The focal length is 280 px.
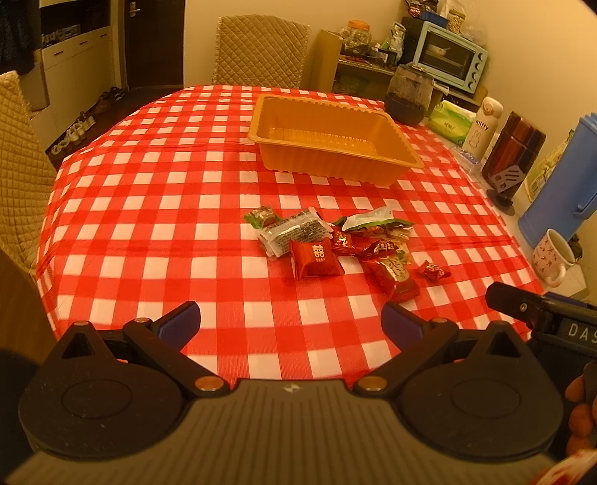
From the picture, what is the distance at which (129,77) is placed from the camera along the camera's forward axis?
97.16 inches

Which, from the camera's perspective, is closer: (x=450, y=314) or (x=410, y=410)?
(x=410, y=410)

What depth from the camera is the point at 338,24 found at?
116.6 cm

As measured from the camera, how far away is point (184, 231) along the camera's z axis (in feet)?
1.045

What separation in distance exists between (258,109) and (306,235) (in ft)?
0.846

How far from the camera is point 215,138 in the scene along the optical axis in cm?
47.1

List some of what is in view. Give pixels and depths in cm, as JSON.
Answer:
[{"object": "counter", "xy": [149, 209], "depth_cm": 33.6}]

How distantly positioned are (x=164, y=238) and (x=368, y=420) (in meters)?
0.310

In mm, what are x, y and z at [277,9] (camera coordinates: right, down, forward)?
(-69, -1173, 1090)

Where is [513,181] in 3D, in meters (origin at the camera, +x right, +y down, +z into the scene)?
(0.478, -0.115, 0.448)

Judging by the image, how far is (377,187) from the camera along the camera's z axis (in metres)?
0.439

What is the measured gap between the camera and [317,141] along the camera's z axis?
0.516m

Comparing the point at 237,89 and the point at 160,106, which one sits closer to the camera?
the point at 160,106

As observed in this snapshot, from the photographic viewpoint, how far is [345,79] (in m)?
1.400

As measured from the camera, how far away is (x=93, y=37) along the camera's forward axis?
5.215ft

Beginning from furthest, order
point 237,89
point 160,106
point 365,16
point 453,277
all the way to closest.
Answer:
point 365,16 > point 237,89 > point 160,106 > point 453,277

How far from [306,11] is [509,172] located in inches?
50.55

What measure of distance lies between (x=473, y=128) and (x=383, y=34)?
105.7cm
